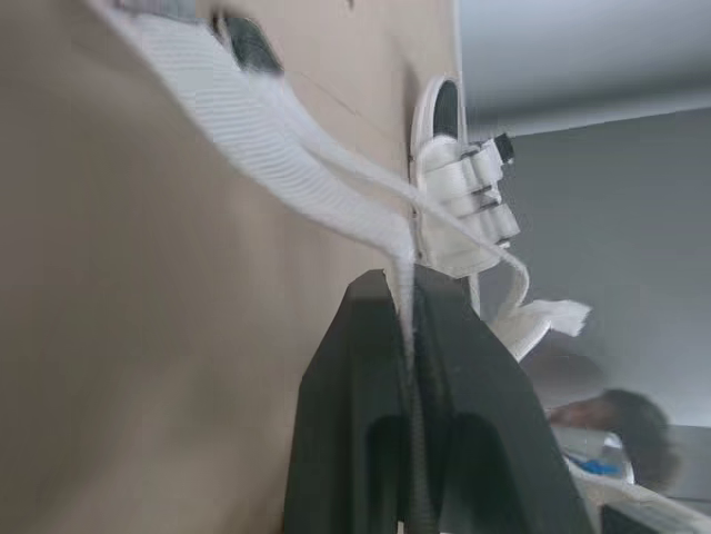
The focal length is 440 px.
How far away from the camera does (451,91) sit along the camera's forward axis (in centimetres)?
37.8

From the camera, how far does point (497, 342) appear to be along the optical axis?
0.07 meters

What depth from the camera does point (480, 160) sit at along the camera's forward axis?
35.1cm

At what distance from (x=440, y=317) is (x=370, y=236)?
0.065ft

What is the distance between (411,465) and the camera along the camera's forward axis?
65mm

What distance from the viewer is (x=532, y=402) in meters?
0.06

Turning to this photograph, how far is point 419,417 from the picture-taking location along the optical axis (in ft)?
0.22

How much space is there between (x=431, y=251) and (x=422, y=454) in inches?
12.25

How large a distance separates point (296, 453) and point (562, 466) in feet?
0.12

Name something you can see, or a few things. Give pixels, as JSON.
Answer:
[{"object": "person", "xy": [600, 417]}]

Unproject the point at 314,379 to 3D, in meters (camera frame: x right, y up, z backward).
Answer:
(-0.007, -0.017, -0.067)

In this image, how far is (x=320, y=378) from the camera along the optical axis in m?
0.07

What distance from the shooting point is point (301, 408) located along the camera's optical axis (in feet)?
0.21

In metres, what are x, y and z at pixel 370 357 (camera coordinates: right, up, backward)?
(0.002, -0.014, -0.066)
